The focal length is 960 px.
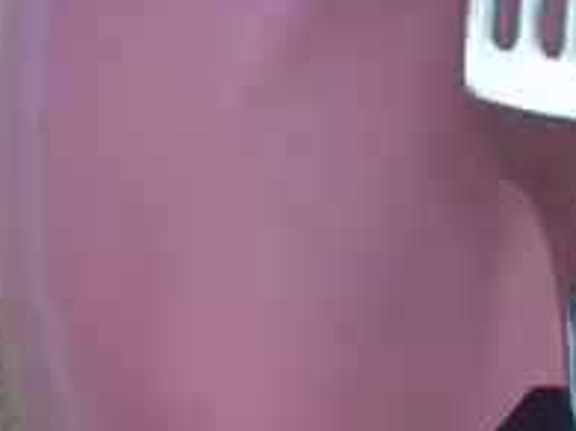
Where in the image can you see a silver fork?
(553, 81)

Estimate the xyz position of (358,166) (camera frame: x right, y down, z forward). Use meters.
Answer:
(0.011, -0.007, 0.149)

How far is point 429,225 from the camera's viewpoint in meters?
0.15

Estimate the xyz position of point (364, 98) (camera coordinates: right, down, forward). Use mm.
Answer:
(12, -18, 149)

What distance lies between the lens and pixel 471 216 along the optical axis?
0.16m

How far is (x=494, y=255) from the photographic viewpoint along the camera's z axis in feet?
0.52

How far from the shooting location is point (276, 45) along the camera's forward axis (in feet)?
0.47

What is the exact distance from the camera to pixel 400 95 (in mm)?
151

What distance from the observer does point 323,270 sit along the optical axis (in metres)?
0.15

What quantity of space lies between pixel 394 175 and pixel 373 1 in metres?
0.03

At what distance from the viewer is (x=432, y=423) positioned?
0.16m

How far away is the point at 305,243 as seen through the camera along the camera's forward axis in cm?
14.6
